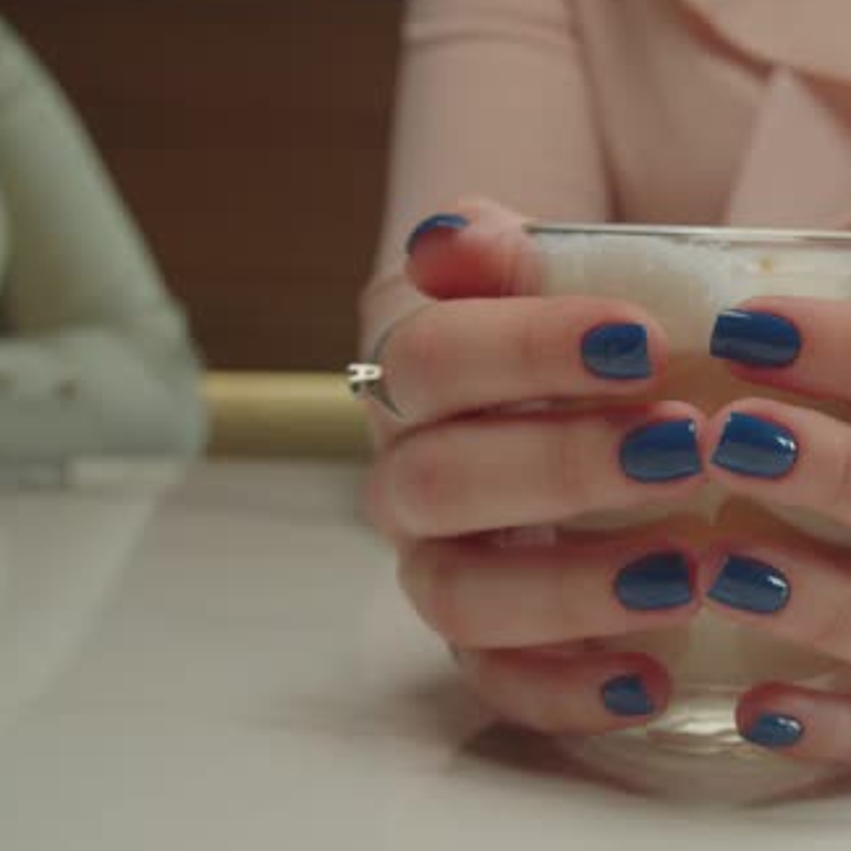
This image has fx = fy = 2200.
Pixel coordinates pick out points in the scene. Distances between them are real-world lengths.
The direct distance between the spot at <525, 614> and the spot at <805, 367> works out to 0.08 metres.
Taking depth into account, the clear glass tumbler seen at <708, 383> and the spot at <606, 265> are 0.03 metres apart.
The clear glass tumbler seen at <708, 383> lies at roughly 0.41 metres from the camera.
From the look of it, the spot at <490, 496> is 0.41 metres from the camera.
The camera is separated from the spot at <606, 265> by 0.40 metres.
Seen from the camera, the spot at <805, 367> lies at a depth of 0.39 metres.
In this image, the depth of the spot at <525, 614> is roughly 0.42 metres.
